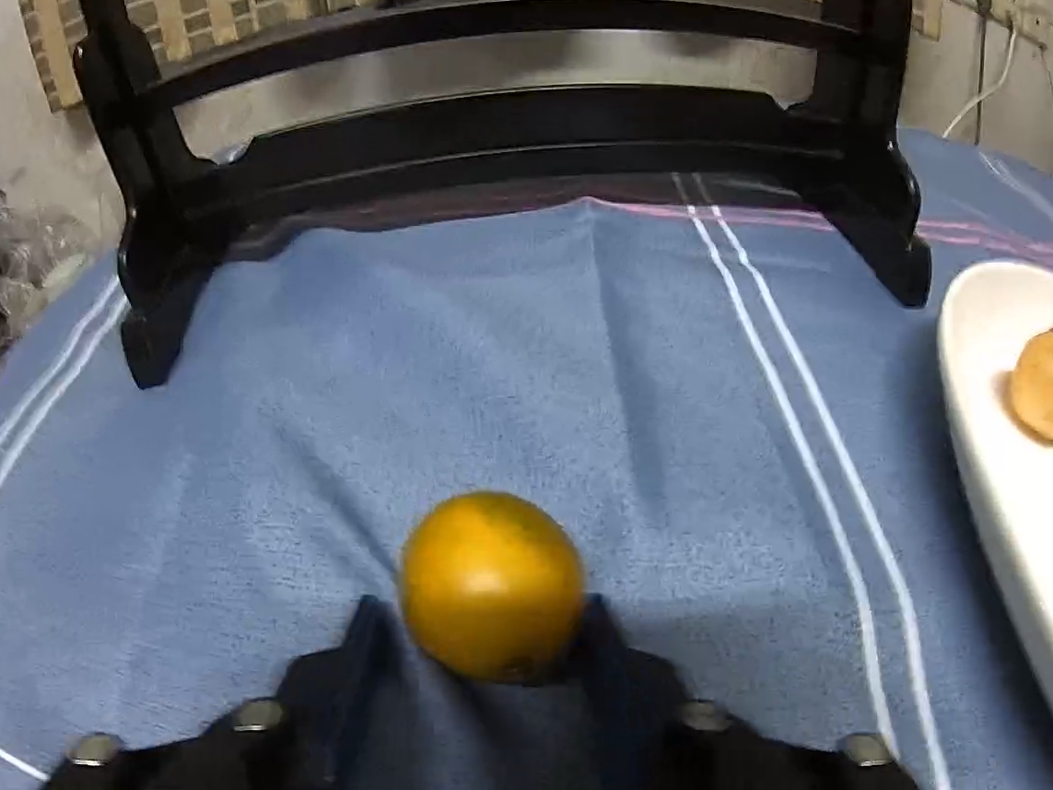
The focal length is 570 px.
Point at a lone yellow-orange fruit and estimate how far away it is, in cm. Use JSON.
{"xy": [492, 584], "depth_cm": 9.9}
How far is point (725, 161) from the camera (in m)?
0.22
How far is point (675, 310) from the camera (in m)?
0.19
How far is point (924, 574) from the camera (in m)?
0.11
